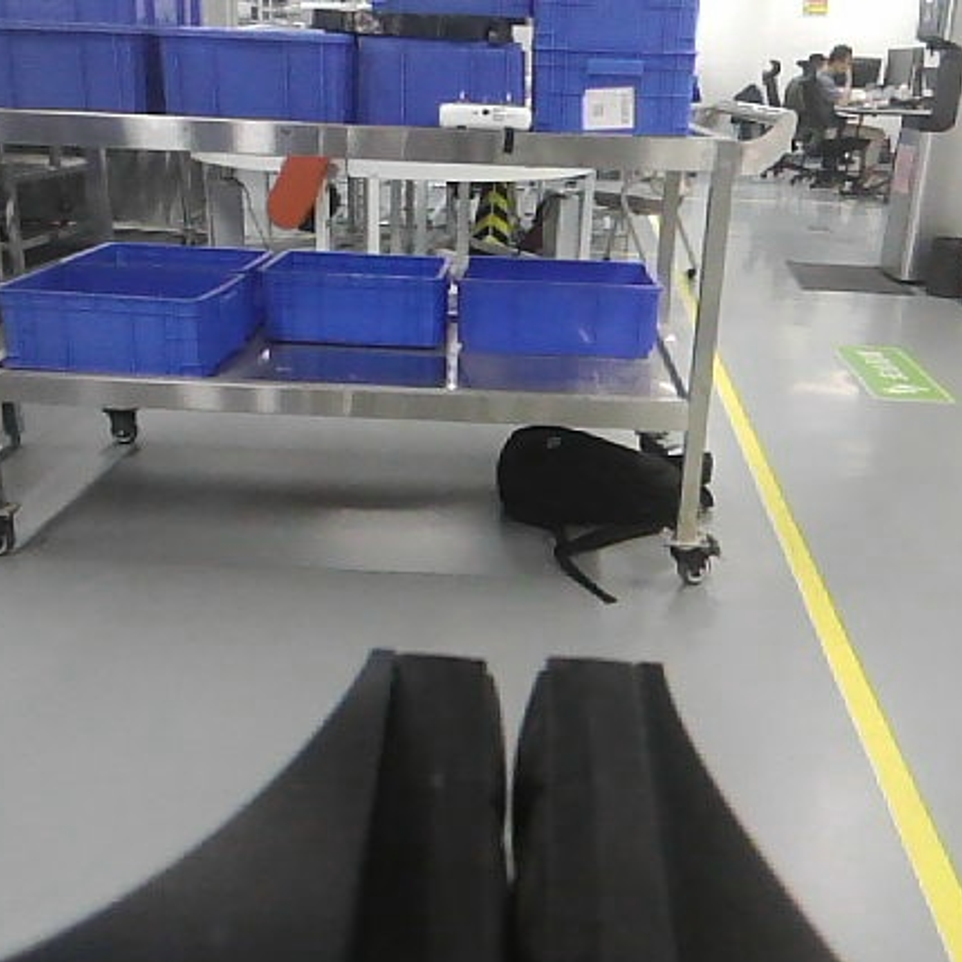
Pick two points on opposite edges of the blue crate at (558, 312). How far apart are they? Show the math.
Real size ~ 20.6 cm
Endpoints: (557, 356), (561, 262)
Apparent size = sqrt((561 - 557)**2 + (356 - 262)**2) = 94 px
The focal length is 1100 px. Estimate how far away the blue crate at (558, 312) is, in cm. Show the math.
Depth = focal length * real size / apparent size = 1100 * 20.6 / 94 = 241.1 cm
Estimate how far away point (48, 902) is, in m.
1.408
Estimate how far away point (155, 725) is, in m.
1.775
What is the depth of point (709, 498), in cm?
271.3
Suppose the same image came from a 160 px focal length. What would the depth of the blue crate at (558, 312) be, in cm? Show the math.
Depth = focal length * real size / apparent size = 160 * 20.6 / 94 = 35.1 cm
